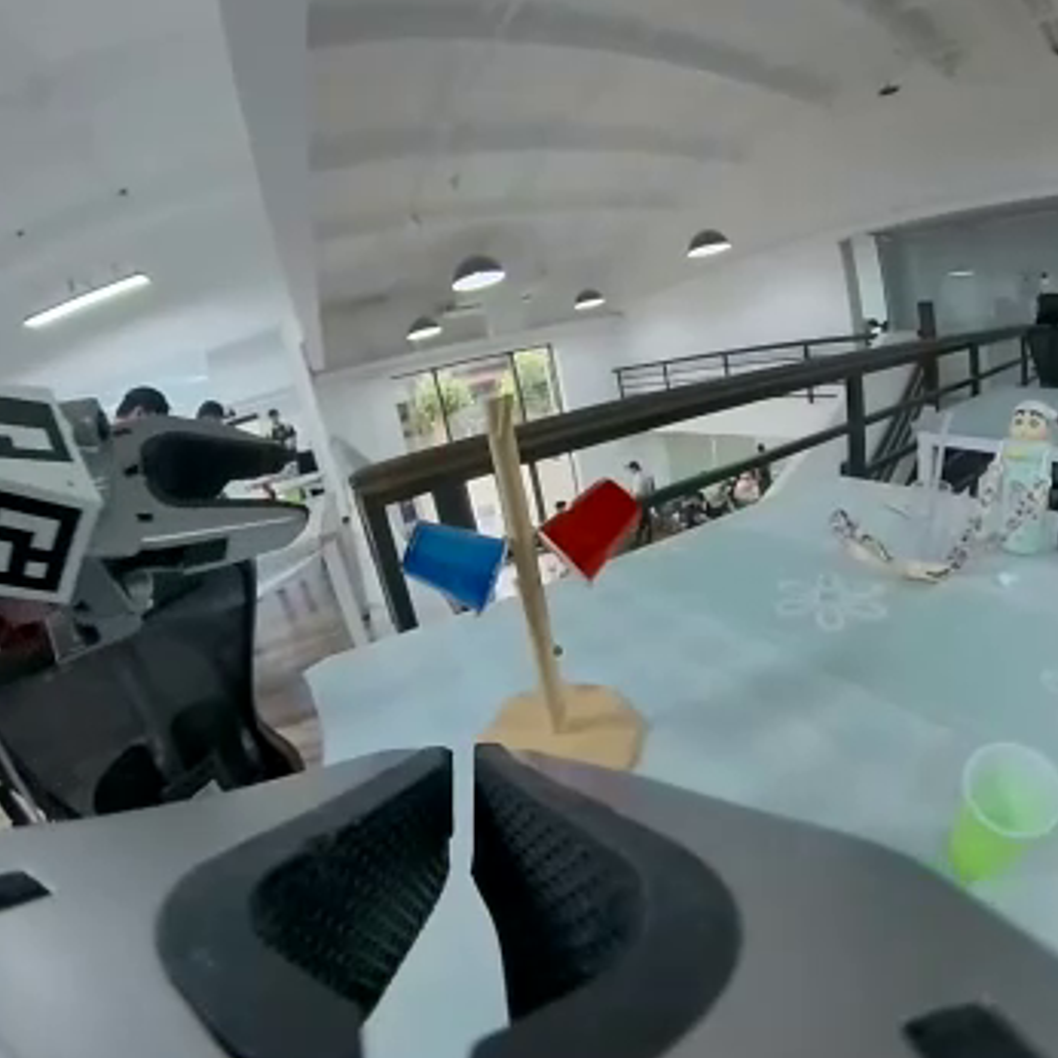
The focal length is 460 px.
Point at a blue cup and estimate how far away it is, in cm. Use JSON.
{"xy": [457, 561], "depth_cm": 37.0}
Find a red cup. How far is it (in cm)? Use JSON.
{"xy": [606, 515], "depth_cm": 37.8}
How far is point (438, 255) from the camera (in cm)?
519.6
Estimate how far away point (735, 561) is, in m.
0.70
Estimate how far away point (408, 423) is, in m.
6.44
